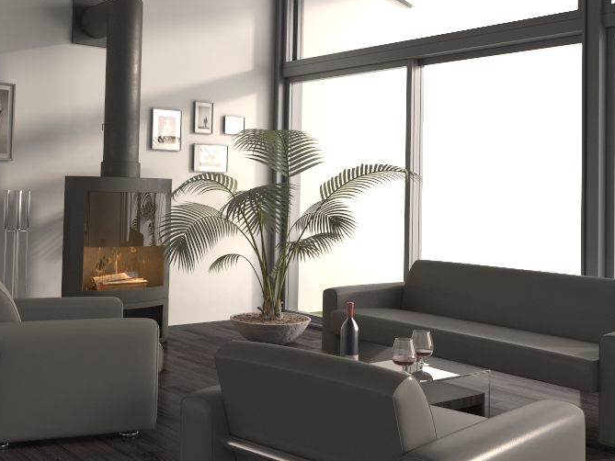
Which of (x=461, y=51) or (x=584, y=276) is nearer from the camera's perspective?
(x=584, y=276)

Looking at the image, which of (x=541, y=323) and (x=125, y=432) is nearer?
(x=125, y=432)

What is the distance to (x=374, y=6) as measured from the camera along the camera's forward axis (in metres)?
8.34

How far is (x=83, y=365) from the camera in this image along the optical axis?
3709 millimetres

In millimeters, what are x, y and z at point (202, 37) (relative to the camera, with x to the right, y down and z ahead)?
(-918, -1696, 7001)

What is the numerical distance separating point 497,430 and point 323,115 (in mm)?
5947

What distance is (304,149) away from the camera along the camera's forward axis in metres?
6.29

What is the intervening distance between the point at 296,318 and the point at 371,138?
2708 mm

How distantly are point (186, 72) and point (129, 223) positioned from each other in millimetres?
1718

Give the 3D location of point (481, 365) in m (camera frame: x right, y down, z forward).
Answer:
(0.90, 0.69, 4.38)

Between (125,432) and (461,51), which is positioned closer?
(125,432)

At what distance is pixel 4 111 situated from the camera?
590cm

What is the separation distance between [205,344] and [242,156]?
1.94m

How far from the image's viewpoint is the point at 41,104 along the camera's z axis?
610cm

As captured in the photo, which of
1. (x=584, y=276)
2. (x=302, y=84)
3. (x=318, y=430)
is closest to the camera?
(x=318, y=430)

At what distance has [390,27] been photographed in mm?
8495

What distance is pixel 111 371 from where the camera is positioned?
3.77 meters

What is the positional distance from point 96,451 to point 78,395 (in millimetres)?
258

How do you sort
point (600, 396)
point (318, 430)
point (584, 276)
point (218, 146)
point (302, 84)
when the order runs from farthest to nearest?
point (302, 84) → point (218, 146) → point (584, 276) → point (600, 396) → point (318, 430)

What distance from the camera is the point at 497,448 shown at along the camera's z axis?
7.10 feet

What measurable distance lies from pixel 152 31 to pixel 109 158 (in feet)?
4.61

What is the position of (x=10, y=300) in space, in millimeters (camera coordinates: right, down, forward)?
(-1363, 324, 3711)

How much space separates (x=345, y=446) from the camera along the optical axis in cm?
223
